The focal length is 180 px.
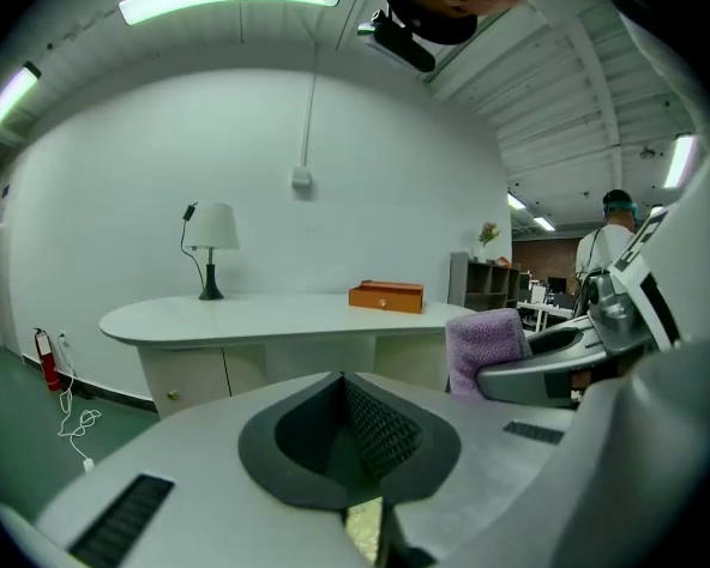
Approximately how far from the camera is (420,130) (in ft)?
3.561

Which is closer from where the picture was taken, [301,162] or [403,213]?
[301,162]

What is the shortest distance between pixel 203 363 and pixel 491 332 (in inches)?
20.08

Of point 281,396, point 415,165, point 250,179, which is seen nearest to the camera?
point 281,396

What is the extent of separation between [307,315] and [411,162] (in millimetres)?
1193

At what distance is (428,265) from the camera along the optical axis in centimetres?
114.3

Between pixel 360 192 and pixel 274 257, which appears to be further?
pixel 360 192

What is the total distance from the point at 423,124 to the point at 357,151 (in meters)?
0.711

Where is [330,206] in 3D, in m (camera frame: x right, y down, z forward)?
(-0.126, -0.408, 0.906)

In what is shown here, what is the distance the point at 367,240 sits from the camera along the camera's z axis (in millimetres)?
989

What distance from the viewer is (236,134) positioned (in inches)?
27.50

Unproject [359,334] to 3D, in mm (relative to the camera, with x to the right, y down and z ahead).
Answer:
(10, 113, 393)

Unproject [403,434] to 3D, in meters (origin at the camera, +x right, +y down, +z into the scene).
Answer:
(0.018, 0.055, 0.054)

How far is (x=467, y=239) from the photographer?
1.259 meters

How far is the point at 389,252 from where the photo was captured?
103.9 centimetres

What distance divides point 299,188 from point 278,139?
1.069 ft

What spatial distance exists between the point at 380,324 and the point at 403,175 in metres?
1.028

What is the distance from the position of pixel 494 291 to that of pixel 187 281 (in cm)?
208.3

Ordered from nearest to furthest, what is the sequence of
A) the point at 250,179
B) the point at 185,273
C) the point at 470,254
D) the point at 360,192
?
the point at 185,273 < the point at 250,179 < the point at 360,192 < the point at 470,254

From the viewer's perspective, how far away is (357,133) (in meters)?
0.930

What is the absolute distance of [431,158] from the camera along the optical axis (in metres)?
1.118

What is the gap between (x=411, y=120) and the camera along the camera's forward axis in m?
1.060

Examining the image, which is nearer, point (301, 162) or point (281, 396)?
point (281, 396)
